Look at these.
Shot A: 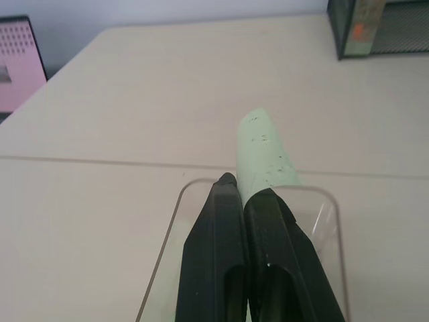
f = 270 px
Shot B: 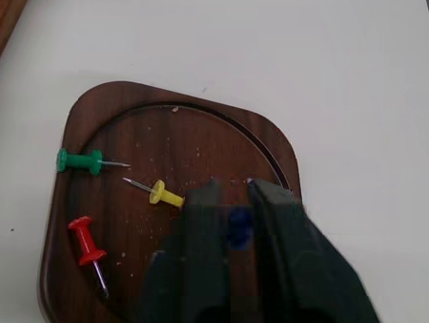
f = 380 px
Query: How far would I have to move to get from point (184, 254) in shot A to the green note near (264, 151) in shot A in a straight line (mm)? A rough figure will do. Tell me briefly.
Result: Looks like 43 millimeters.
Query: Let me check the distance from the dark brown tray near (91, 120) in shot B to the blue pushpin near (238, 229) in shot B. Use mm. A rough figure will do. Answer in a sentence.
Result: That's roughly 60 millimeters.
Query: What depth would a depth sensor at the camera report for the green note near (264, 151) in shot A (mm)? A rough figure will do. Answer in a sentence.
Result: I'd say 88 millimeters.
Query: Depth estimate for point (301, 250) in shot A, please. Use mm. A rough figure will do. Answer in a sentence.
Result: The camera is 63 millimeters from point (301, 250) in shot A.
